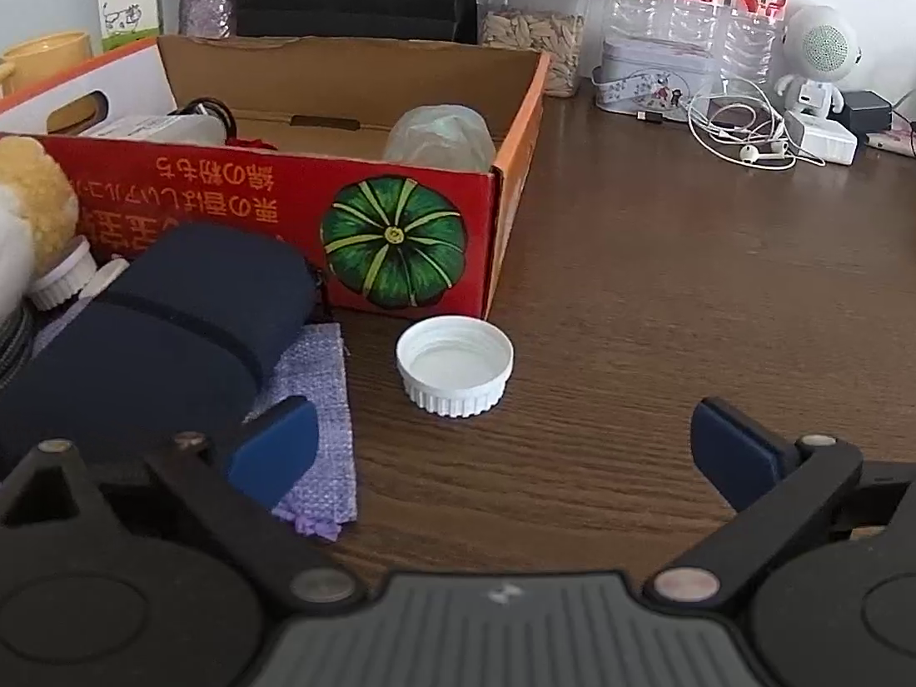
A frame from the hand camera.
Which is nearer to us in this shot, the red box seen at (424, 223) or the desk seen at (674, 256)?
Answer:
The red box.
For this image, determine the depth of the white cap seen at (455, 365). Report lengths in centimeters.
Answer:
Approximately 22 cm.
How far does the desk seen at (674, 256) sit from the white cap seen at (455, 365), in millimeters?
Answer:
Approximately 159 mm.
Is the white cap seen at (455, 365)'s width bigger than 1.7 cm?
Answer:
Yes.
